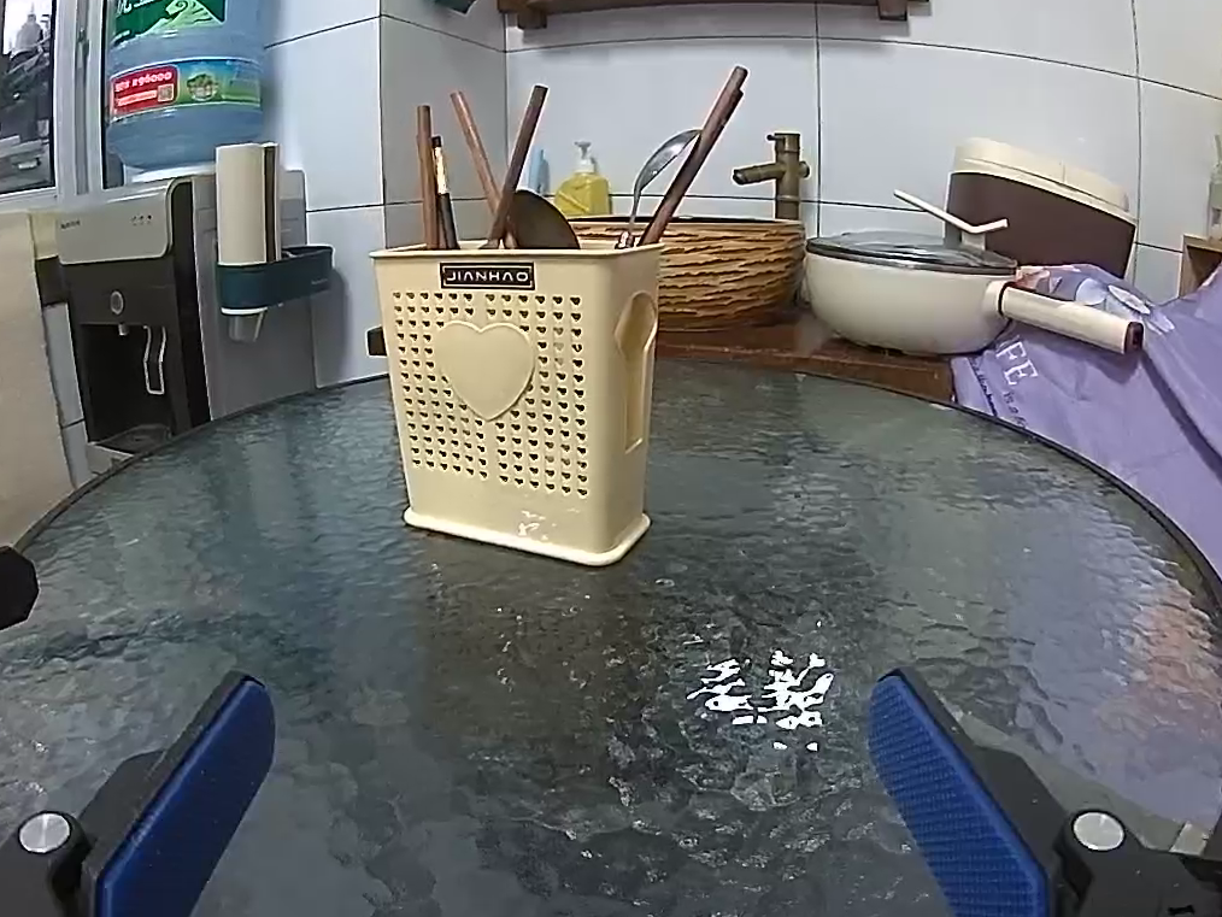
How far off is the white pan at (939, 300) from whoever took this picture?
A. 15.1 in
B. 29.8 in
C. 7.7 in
B
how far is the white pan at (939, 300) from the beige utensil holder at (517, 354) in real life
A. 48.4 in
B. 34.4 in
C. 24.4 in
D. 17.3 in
C
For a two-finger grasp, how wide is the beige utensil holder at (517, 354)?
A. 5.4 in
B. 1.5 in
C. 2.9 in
A
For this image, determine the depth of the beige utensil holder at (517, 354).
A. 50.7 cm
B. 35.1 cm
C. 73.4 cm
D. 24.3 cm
B
